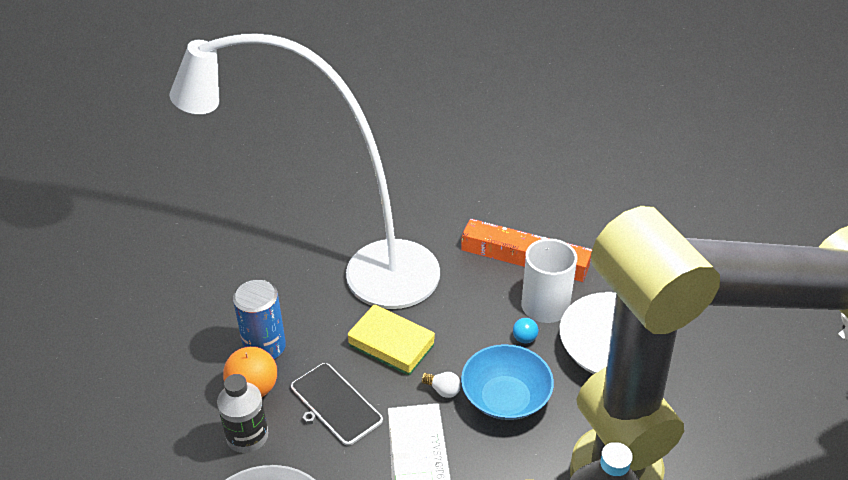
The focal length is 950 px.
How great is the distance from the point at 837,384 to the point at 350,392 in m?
0.733

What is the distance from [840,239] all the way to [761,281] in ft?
0.567

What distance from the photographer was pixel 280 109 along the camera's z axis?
1.952m

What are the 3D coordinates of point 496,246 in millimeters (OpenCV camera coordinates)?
(123, 11, 1606)

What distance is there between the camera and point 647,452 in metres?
1.190

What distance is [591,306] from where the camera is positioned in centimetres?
150.6

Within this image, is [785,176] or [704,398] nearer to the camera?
[704,398]

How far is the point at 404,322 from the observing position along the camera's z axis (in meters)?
1.485

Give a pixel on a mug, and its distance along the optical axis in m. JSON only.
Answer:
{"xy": [545, 287], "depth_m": 1.467}

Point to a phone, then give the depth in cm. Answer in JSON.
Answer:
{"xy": [336, 404], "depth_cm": 139.6}

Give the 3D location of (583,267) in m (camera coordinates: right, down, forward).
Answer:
(0.263, 0.045, 1.564)

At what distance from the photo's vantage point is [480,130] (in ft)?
6.220

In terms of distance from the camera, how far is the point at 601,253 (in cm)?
102.9

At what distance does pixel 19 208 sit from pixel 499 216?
2.874 feet

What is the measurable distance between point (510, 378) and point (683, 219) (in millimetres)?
493

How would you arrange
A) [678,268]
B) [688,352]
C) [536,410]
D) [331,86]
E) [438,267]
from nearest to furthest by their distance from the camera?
[678,268]
[536,410]
[688,352]
[438,267]
[331,86]

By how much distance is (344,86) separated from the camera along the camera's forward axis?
1.343 metres

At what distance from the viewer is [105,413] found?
139.7 cm

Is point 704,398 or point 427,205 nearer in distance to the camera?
point 704,398
